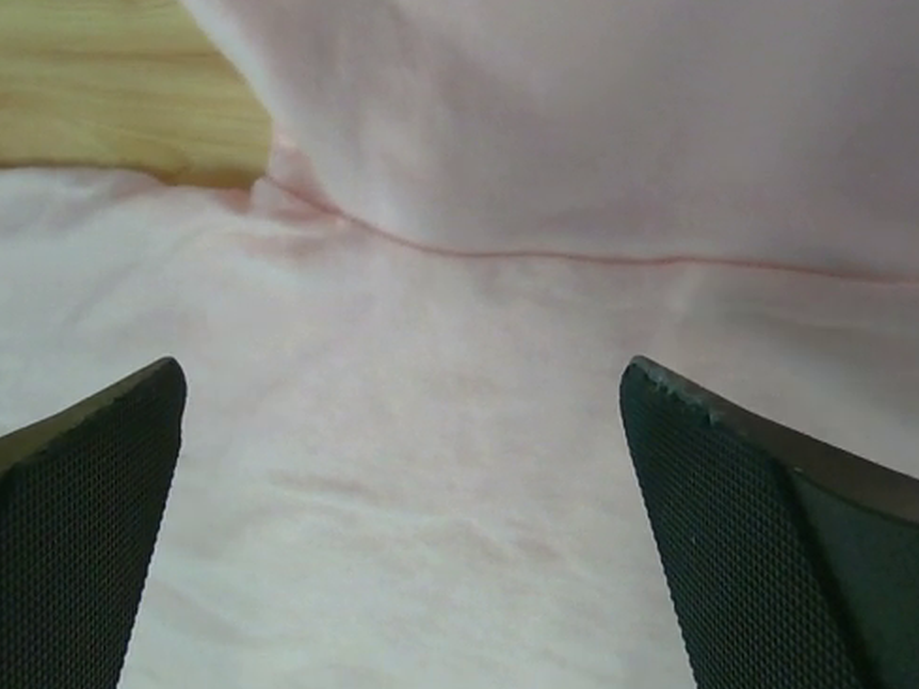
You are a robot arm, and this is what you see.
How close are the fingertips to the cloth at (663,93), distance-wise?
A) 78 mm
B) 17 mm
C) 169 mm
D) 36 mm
A)
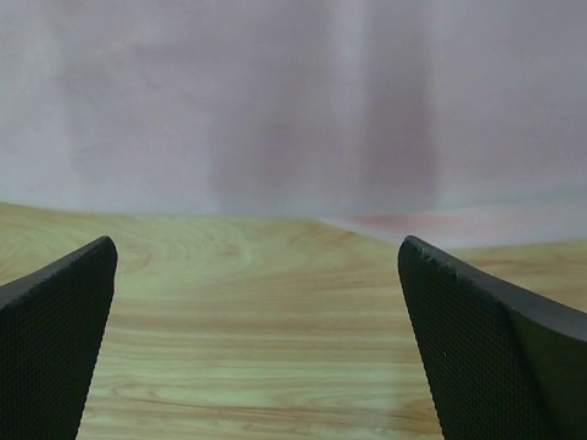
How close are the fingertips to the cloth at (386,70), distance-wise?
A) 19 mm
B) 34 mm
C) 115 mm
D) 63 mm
C)
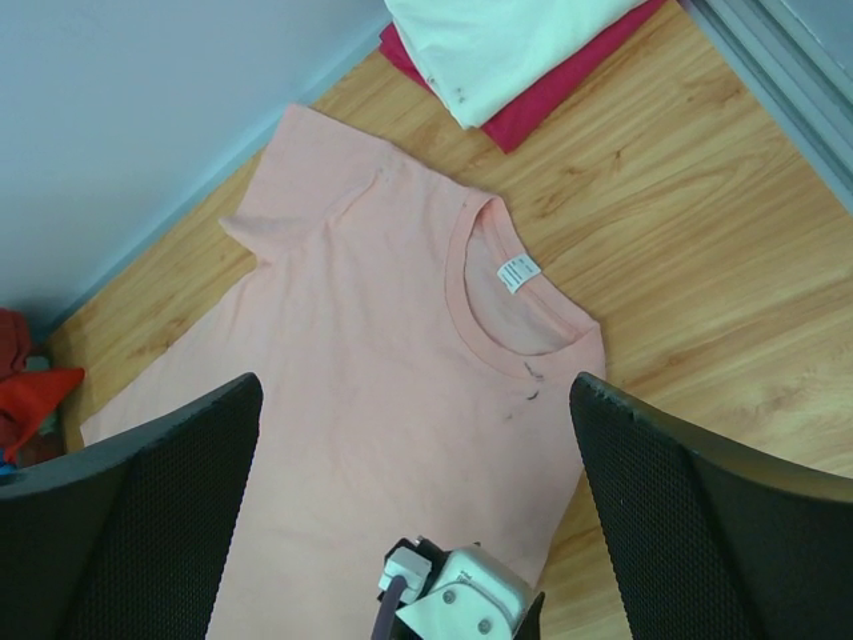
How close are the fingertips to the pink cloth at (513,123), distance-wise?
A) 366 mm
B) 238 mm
A)
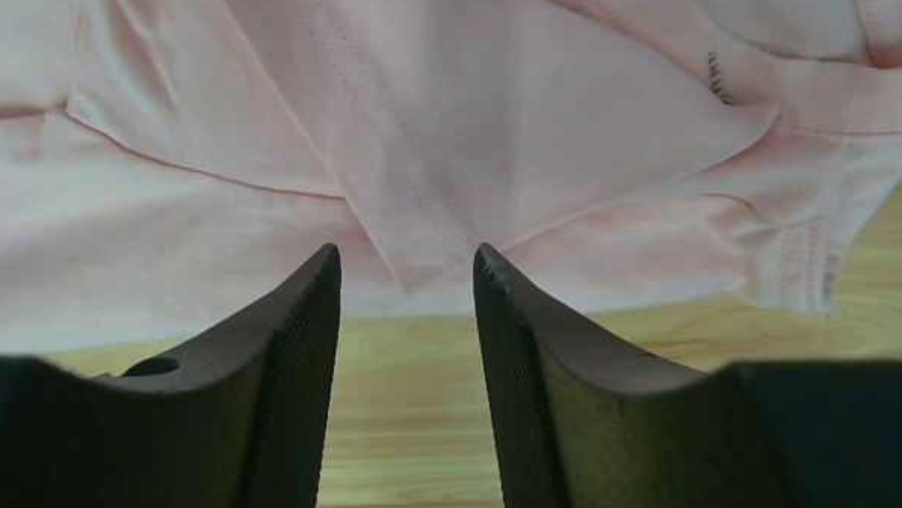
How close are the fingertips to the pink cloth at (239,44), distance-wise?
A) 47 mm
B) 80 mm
B)
